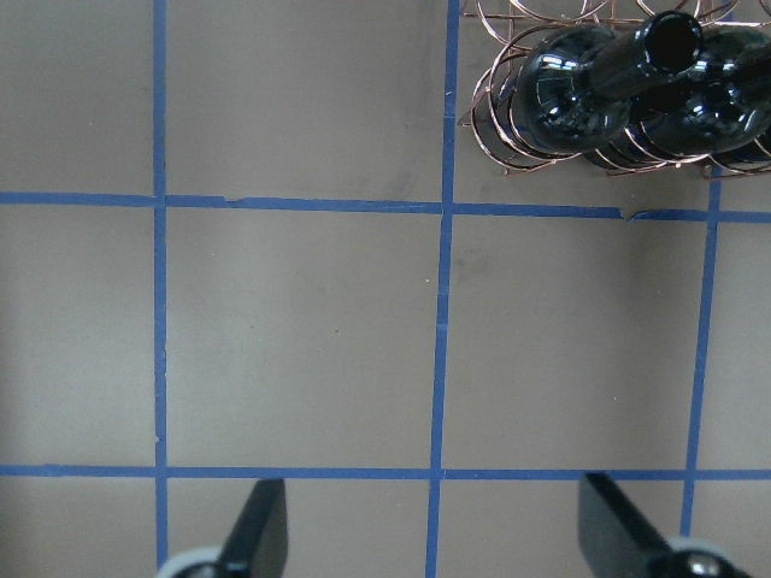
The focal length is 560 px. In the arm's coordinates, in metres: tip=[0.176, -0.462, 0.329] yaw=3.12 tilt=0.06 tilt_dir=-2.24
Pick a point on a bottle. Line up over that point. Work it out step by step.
Bottle: at (713, 111)
Where the gripper would land: (390, 337)
Gap right in the image ≈ 0.180 m
Gap up in the image ≈ 0.148 m
Image right, in the arm's axes = (cos(yaw), sin(yaw)) = (cos(3.12), sin(3.12)) = (-1.000, 0.022)
Image up, in the arm's axes = (-sin(yaw), cos(yaw)) = (-0.022, -1.000)
Move = gap right · image right + gap up · image up = 0.180 · (-1.000, 0.022) + 0.148 · (-0.022, -1.000) = (-0.183, -0.144) m
New position = tip + move = (0.176, -0.462) + (-0.183, -0.144) = (-0.007, -0.606) m
Distance to move = √((-0.183)² + (-0.144)²) = 0.233 m
Lined up before the move (within 0.02 m)? 0.233 ≥ 0.02, so no
